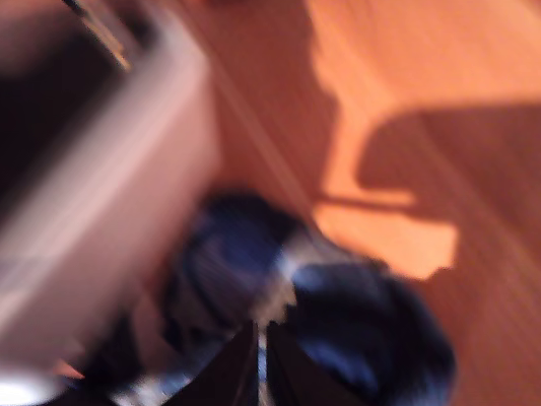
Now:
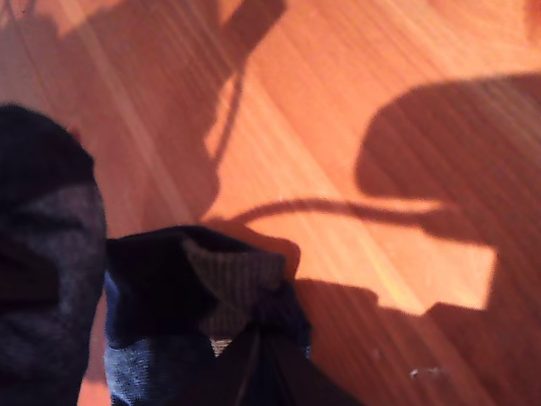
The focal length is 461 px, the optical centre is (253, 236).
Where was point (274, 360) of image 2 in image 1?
on the gripper
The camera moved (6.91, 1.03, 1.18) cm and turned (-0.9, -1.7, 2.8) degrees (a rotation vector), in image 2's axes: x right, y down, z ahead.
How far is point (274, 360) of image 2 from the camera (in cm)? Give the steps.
Same point in image 1: it moves with the camera, so can't triangulate
Estimated depth ~ 10.5 cm
